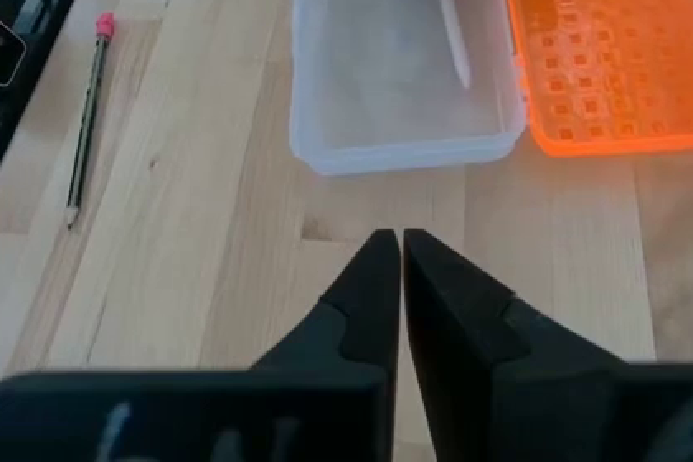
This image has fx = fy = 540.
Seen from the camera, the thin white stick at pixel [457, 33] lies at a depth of 35.3 centimetres.
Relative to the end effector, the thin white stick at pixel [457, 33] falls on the right.
